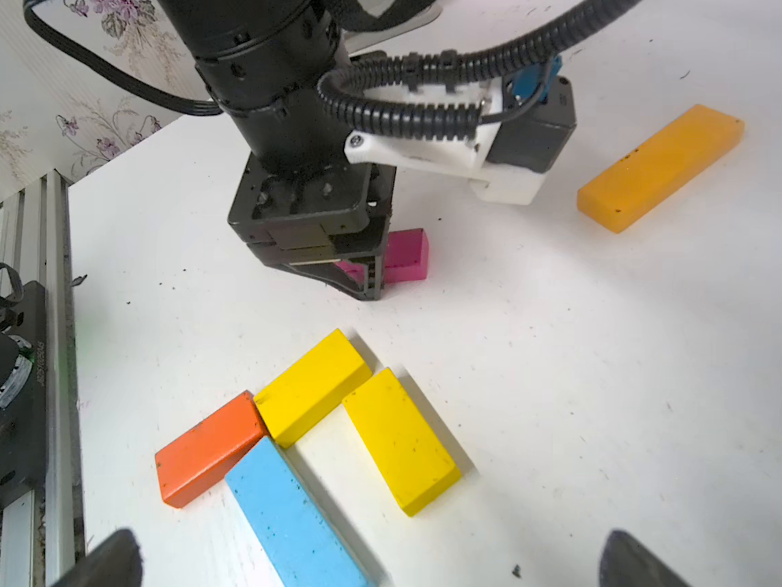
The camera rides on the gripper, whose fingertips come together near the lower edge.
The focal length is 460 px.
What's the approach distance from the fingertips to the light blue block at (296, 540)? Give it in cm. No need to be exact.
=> About 7 centimetres
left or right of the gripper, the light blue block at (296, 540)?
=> Left
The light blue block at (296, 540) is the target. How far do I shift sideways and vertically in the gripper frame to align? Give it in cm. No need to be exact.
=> 3 centimetres to the left / 9 centimetres down
